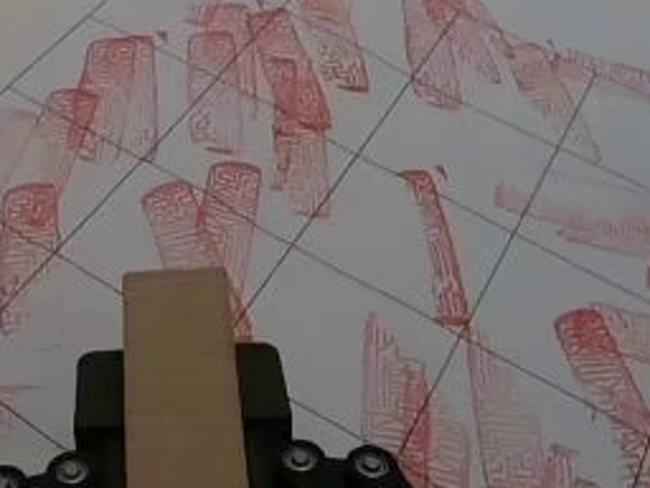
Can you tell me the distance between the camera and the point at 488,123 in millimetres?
250

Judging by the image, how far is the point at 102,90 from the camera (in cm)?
22.9

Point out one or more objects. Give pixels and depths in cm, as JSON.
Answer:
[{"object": "stamp", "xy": [181, 405], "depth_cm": 15.5}]

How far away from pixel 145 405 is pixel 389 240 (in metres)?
0.083

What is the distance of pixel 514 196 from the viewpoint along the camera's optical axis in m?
0.237

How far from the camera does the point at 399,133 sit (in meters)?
0.242

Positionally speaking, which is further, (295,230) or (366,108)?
(366,108)

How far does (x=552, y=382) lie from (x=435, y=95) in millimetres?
78

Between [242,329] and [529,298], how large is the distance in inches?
2.43

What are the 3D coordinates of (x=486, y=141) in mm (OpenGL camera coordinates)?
(37, 25, -246)

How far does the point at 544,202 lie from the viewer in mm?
238

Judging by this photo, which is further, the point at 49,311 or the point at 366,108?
the point at 366,108

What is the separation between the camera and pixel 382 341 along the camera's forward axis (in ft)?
0.677

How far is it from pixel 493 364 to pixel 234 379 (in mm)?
68

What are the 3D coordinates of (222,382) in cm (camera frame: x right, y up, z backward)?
(-1.6, -2.1, -15.8)

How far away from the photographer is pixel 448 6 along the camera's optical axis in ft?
0.899

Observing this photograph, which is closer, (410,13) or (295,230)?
(295,230)

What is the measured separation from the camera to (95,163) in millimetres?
216
